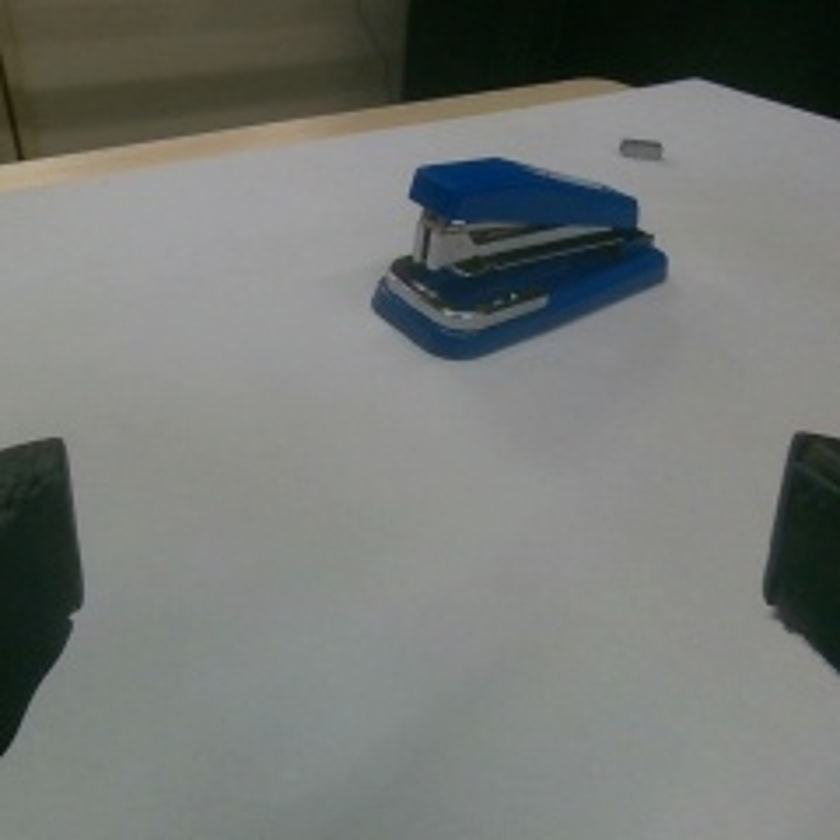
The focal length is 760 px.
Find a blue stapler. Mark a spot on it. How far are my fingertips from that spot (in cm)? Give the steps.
Where the fingertips would meet: pixel (411, 470), depth ≈ 11.4 cm
Blue stapler: pixel (533, 253), depth ≈ 29.9 cm
Ahead = object depth - fingertip depth = 29.9 - 11.4 = 18.5 cm
Right of the fingertips ≈ 6.4 cm
Down from the fingertips ≈ -7.3 cm
Total distance = √(ahead² + right² + down²) = √(18.5² + 6.4² + (-7.3)²) = 20.9 cm
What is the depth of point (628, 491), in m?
0.231
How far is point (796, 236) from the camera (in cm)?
38.6
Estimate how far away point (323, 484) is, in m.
0.227
